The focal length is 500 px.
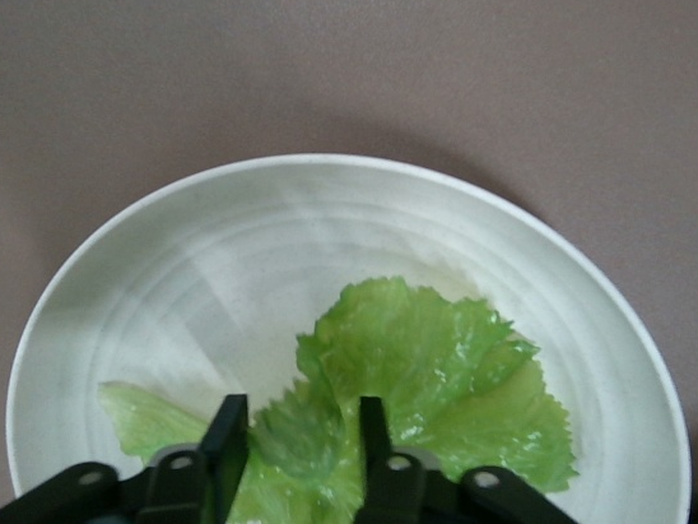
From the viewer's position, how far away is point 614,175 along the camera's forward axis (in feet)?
0.52

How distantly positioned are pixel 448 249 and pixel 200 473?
9.5cm

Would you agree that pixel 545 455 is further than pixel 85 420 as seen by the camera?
No

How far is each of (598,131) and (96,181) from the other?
17.0cm

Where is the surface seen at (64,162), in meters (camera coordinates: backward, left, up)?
(-0.173, 0.103, 0.036)

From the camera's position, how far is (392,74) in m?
0.16

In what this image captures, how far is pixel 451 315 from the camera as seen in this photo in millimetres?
152

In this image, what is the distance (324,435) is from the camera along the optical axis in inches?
6.28

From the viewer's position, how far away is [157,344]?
0.18 m

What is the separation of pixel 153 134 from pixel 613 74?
150 mm

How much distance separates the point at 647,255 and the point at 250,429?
14.3 centimetres

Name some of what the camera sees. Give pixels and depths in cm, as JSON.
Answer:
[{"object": "beige plate", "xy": [176, 276], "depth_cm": 16.8}, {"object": "lettuce", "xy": [418, 390], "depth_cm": 15.3}]

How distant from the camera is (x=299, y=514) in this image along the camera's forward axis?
0.17 meters

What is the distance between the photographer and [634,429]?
0.523ft

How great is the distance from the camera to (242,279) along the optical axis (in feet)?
0.56

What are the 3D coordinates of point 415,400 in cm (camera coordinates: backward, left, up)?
(-15.3, -2.0, -4.3)
